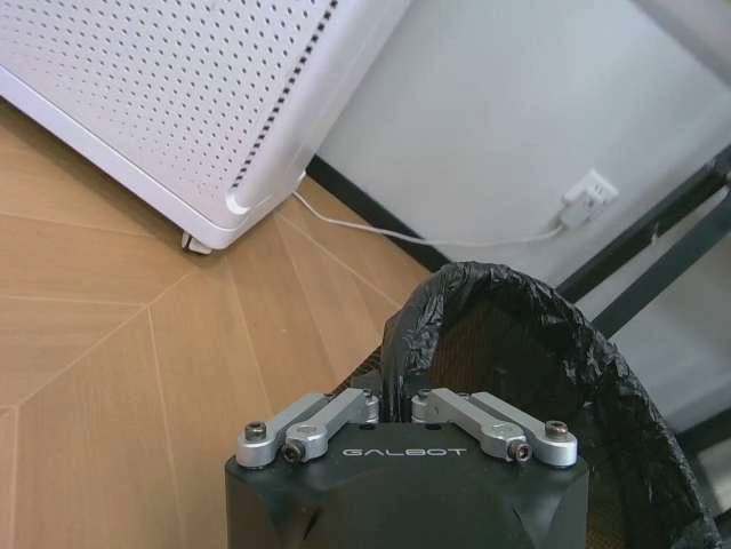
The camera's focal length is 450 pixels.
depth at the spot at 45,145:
27.6 in
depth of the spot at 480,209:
42.1 in
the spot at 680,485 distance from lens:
9.5 in
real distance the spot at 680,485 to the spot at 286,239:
30.3 in
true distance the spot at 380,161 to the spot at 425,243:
8.9 in
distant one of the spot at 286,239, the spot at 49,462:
the spot at 286,239
